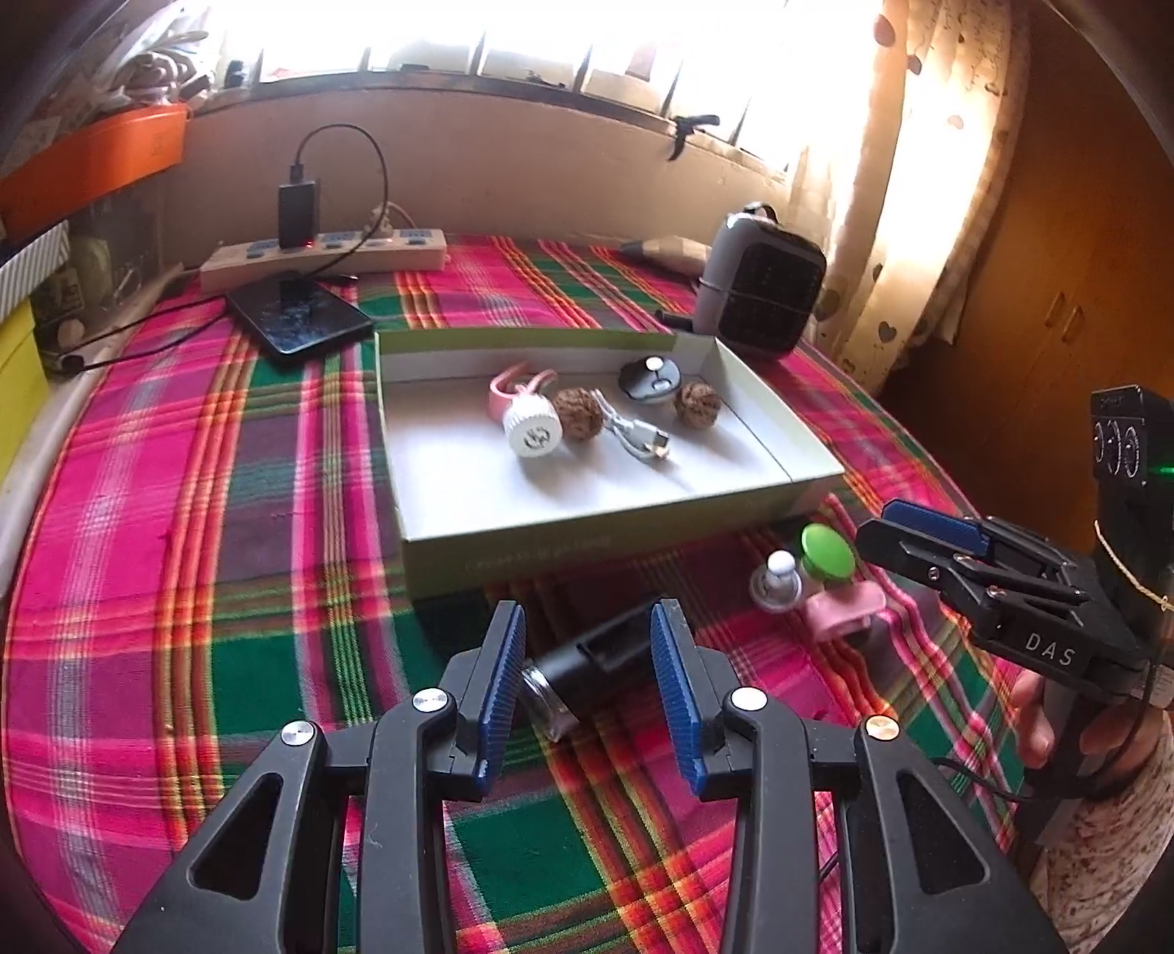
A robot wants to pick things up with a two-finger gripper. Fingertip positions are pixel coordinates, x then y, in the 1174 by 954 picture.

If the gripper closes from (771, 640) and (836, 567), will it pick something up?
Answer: Yes

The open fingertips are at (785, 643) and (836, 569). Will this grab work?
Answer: Yes

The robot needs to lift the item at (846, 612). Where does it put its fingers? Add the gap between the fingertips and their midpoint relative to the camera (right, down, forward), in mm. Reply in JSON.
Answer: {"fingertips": [[762, 544], [857, 658]], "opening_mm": 77, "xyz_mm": [109, 50, 198]}

